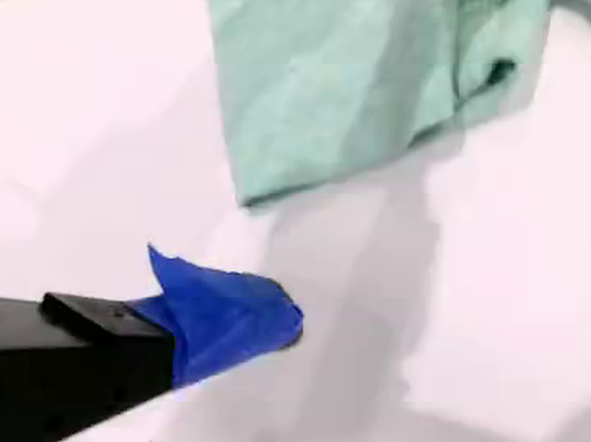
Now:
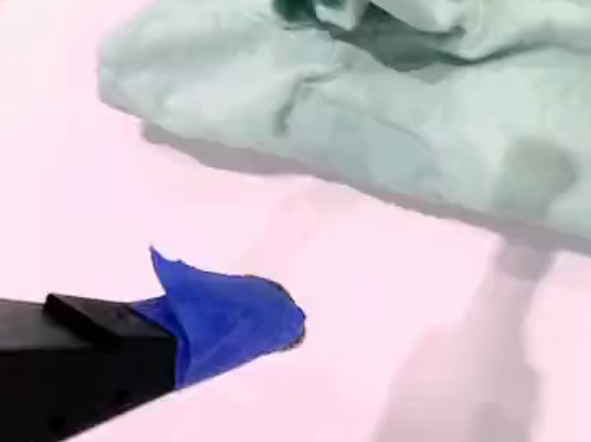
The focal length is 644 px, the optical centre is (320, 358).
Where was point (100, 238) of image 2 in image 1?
[60, 80]
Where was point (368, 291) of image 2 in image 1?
[464, 157]
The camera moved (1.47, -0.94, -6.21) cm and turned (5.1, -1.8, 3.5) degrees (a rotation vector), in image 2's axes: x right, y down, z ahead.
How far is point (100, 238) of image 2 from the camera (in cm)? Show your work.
Same point in image 1: (60, 80)
Lens distortion: small
With the camera's turn undone = (60, 80) rotated by (-5.1, 1.8, -3.5) degrees = (77, 163)
Shift in y = 163 - 238 = -75 px
Pixels from centre = 163 - 358 = -195 px
Depth = (focal length · move down - pixels from centre · move ahead) / shift = (644 · (-0.94) - (-195) · (-6.21)) / (-75) = (-605.36 - 1210.95) / (-75) = -1816.31 / (-75) = 24.2 cm
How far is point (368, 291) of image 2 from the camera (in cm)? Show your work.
Same point in image 1: (464, 157)
Lens distortion: small
With the camera's turn undone = (464, 157) rotated by (-5.1, 1.8, -3.5) degrees = (471, 208)
Shift in x = 471 - 368 = 103 px
Pixels from centre = 471 - 320 = 151 px
Depth = (focal length · move right - pixels from centre · move ahead) / shift = (644 · 1.47 - 151 · (-6.21)) / 103 = (946.68 - (-937.71)) / 103 = 1884.39 / 103 = 18.3 cm
